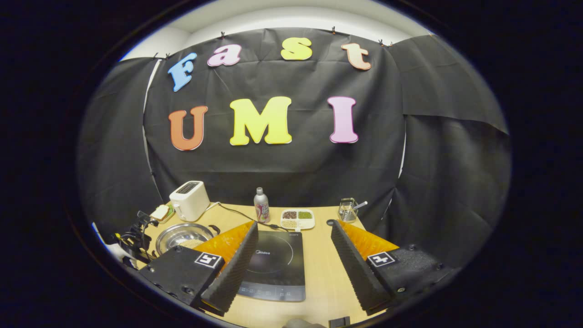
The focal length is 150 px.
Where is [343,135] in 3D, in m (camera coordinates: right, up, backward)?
(0.279, 0.204, -0.775)

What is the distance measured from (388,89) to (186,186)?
4.752 feet

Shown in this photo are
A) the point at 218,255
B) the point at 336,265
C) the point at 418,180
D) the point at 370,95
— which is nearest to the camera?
the point at 218,255

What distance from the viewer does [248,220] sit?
680 mm

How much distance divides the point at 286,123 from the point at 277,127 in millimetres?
57

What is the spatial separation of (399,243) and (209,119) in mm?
1491

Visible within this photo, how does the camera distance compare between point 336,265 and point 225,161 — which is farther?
point 225,161

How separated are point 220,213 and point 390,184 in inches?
42.35

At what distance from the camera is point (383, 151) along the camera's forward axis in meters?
0.78

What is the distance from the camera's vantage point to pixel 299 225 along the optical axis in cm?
62.1

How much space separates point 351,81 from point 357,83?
0.04 m

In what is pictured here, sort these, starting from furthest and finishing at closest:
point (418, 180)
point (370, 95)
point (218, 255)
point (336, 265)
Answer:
point (370, 95)
point (418, 180)
point (336, 265)
point (218, 255)

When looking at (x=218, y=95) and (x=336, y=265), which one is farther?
(x=218, y=95)

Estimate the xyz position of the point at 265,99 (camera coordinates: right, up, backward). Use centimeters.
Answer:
(-16.2, 44.2, -75.5)

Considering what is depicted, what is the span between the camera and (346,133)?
771 millimetres

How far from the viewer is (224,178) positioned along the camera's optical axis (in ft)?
2.76

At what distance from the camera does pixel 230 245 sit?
8.9 centimetres

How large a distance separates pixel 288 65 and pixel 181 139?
888 mm

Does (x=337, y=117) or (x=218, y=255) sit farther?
(x=337, y=117)

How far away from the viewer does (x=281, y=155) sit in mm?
818

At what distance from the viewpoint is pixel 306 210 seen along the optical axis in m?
0.74

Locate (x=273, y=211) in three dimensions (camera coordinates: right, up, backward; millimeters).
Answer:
(-108, -270, -763)

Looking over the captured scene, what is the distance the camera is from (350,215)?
606 mm
